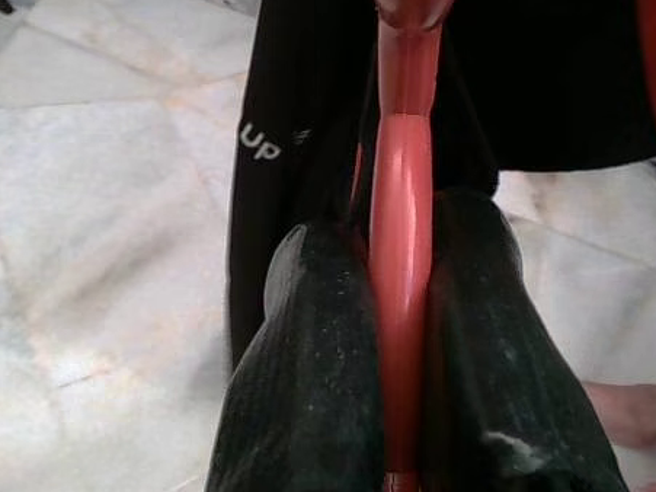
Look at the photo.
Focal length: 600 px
The distance from the camera to the spot at pixel (179, 472) is 772 millimeters.
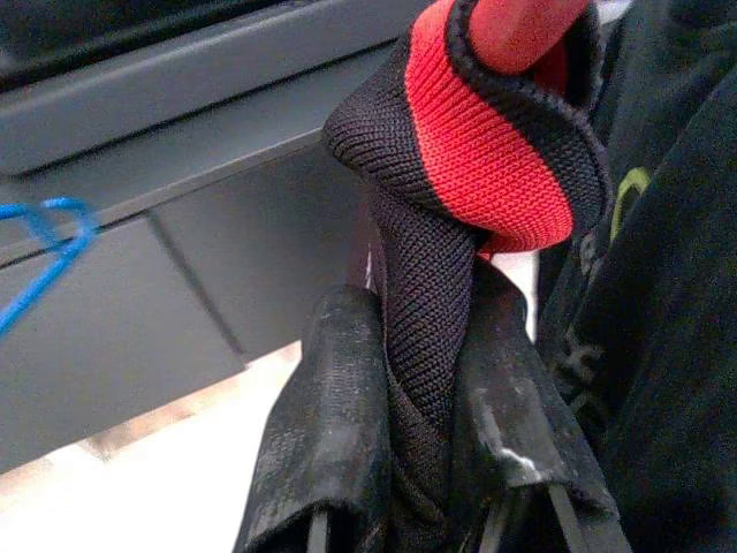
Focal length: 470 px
The distance from the camera to the spot at pixel (499, 99) is 56 millimeters.
